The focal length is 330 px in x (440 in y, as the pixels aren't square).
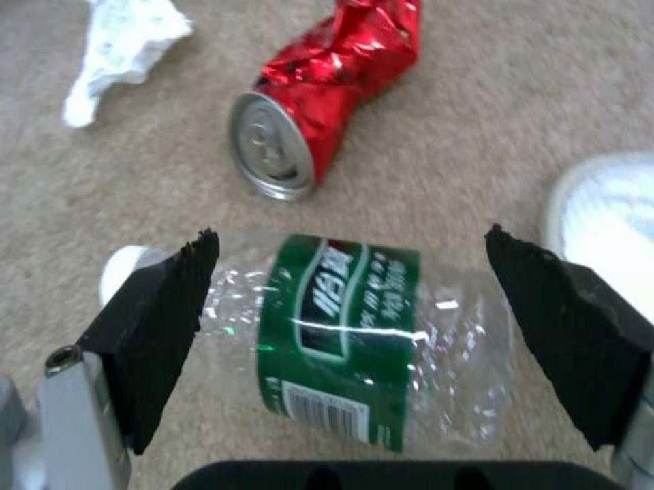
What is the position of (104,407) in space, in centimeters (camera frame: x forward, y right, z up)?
(6.6, -4.5, -2.5)

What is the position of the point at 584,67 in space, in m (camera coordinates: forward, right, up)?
(0.209, 0.163, 0.085)

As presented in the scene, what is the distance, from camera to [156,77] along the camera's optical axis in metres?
0.25

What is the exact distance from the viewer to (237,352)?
4.95 inches

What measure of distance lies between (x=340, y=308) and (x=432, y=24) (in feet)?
0.64

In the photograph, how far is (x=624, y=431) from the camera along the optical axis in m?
0.07

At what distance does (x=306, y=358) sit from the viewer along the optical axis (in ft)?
0.37

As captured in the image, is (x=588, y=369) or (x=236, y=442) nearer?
(x=588, y=369)

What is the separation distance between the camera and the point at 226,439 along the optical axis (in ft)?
0.52

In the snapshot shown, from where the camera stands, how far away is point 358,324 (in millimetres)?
110

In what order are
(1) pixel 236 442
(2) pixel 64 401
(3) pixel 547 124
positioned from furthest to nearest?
1. (3) pixel 547 124
2. (1) pixel 236 442
3. (2) pixel 64 401

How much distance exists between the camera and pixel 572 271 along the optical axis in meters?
0.09

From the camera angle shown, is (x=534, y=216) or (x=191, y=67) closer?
(x=534, y=216)

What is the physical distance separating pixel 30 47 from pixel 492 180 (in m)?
0.37

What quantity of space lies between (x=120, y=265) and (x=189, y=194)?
0.06 meters

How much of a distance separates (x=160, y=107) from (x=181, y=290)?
185 millimetres

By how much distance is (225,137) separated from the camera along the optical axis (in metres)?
0.22
